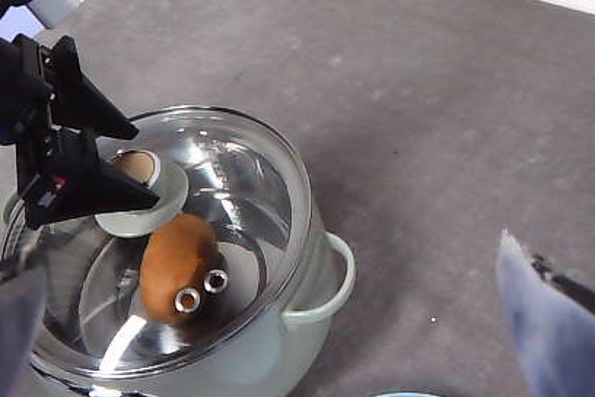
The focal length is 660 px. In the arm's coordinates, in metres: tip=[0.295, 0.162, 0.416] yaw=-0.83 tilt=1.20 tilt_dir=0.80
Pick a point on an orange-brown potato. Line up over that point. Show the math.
Orange-brown potato: at (181, 253)
Spot straight below the gripper: below the picture
Error right in the picture ≈ -0.113 m
Error up in the picture ≈ 0.229 m
Picture right, in the arm's axes = (cos(yaw), sin(yaw)) = (cos(-0.83), sin(-0.83)) = (0.675, -0.738)
Picture up, in the arm's axes = (-sin(yaw), cos(yaw)) = (0.738, 0.675)
Move = error right × picture right + error up × picture up = -0.113 × (0.675, -0.738) + 0.229 × (0.738, 0.675) = (0.093, 0.238) m
New position = tip + move = (0.295, 0.162) + (0.093, 0.238) = (0.388, 0.400) m
Distance to move = √(0.093² + 0.238²) = 0.256 m
Lined up already (within 0.02 m)? 0.256 ≥ 0.02, so no
